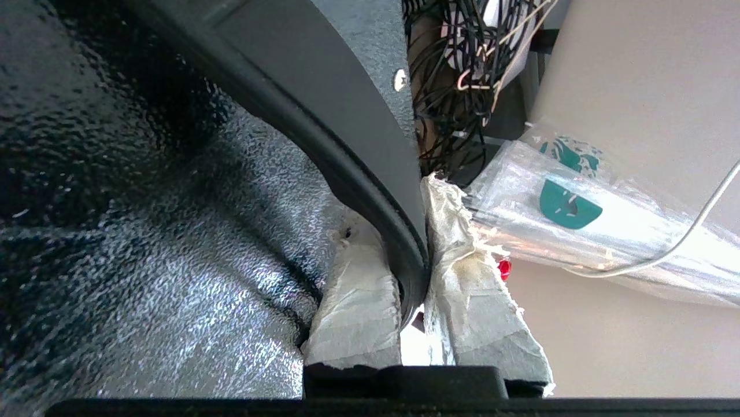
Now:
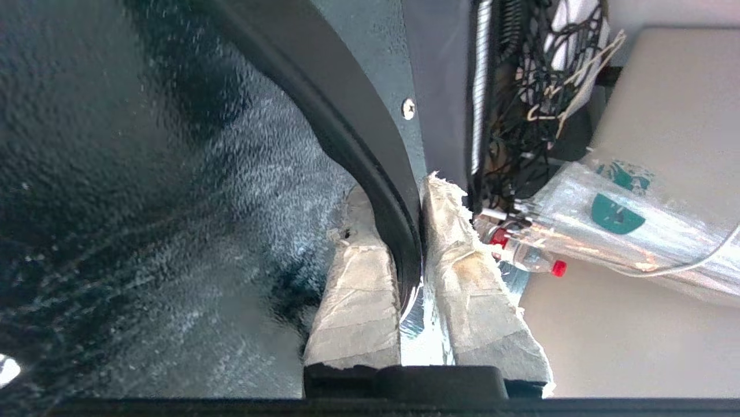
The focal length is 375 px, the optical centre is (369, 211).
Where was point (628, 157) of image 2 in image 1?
[572, 132]
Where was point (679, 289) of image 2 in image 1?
[637, 287]
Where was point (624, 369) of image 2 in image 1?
[580, 385]
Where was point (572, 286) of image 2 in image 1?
[517, 290]
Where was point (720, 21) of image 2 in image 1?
out of view
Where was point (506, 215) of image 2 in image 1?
hidden
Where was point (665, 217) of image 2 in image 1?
[622, 203]
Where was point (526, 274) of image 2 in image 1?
hidden
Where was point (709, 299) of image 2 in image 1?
[669, 297]
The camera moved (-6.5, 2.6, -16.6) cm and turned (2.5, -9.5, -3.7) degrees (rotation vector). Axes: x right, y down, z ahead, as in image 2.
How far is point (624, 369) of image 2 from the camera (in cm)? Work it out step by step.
Match in image 1: (580, 385)
Lens distortion: small
Without the rotation = (580, 385) rotated by (-2.5, 9.5, 3.7) degrees = (663, 445)
Shift in y = 445 - 369 = 76 px
Pixels from centre = 445 - 211 = 234 px
Depth = (focal length · move down - pixels from centre · move ahead) / shift = (375 · 2.6 - 234 · (-16.6)) / 76 = (975 - (-3884.4)) / 76 = 4859.4 / 76 = 63.9 cm
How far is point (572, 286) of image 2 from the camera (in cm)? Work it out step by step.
Match in image 1: (517, 290)
Lens distortion: small
Without the rotation = (517, 290) rotated by (-2.5, 9.5, 3.7) degrees = (590, 327)
Shift in y = 327 - 286 = 41 px
Pixels from centre = 327 - 211 = 116 px
Depth = (focal length · move down - pixels from centre · move ahead) / shift = (375 · 2.6 - 116 · (-16.6)) / 41 = (975 - (-1925.6)) / 41 = 2900.6 / 41 = 70.7 cm
